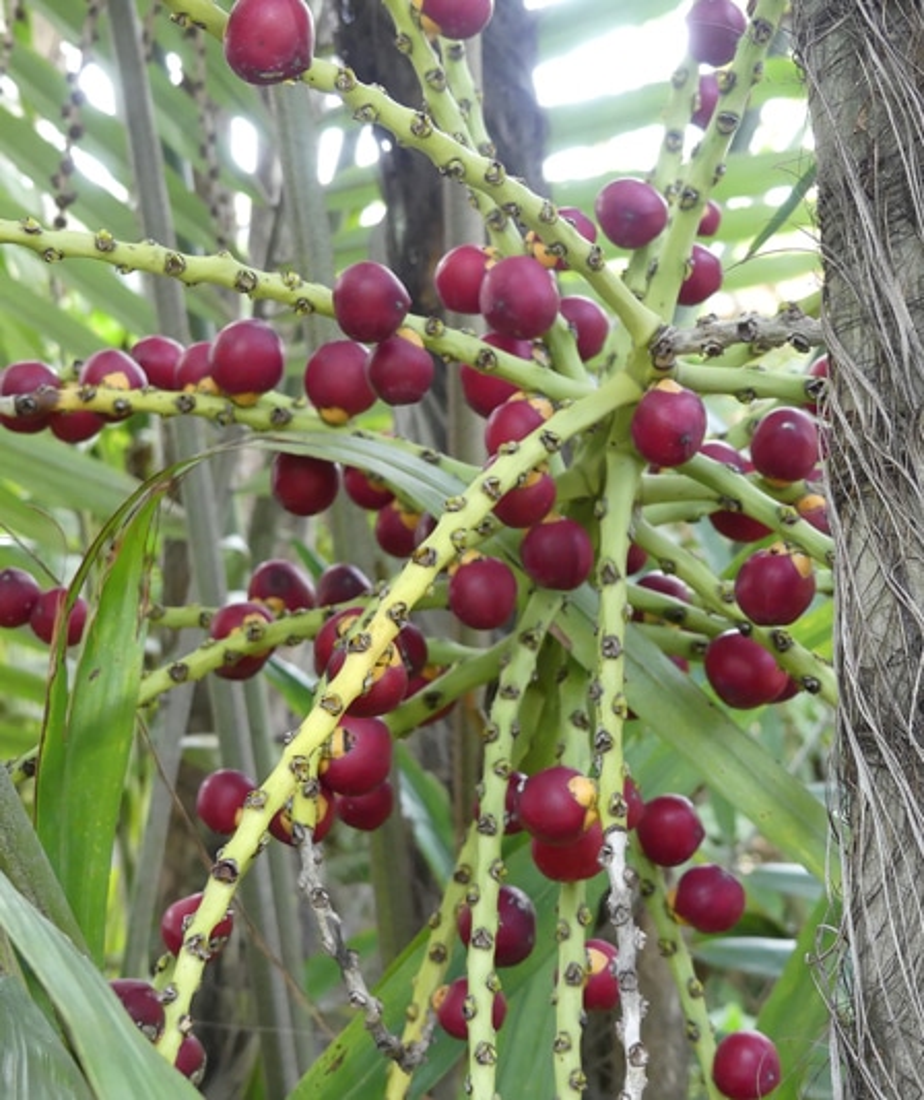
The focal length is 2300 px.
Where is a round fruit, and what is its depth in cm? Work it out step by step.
Position in the image: (518, 298)
Edges: (502, 261), (537, 335)
Apparent span = sqrt((537 - 502)^2 + (335 - 261)^2) = 82 px
True span ≈ 1.2 cm
Distance from the camera = focal length * true span / apparent span = 2300 * 1.2 / 82 = 33.7 cm
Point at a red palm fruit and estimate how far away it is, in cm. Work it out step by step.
Position in the image: (727, 514)
Edges: (718, 440), (743, 541)
Apparent span = sqrt((743 - 718)^2 + (541 - 440)^2) = 104 px
True span ≈ 1.7 cm
Distance from the camera = focal length * true span / apparent span = 2300 * 1.7 / 104 = 37.6 cm
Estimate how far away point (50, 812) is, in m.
0.327
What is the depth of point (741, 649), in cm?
34.4
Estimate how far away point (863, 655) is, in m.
0.285
